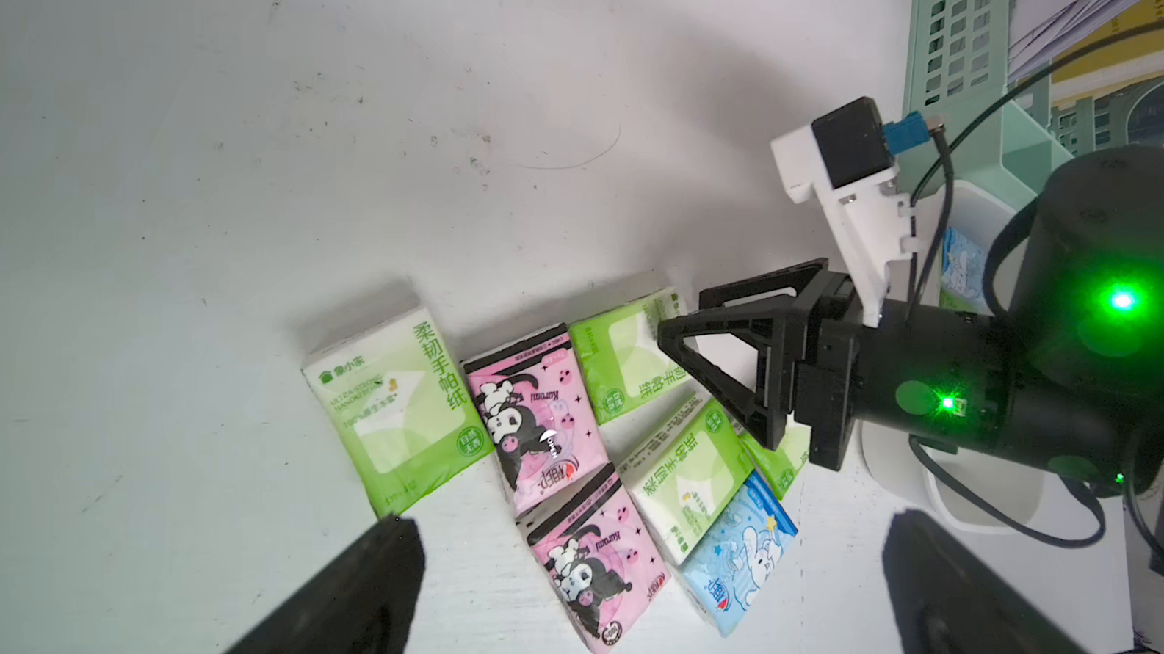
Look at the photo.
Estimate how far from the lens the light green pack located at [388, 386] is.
About 0.215 m.
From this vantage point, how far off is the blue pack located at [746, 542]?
0.295 m from the camera.
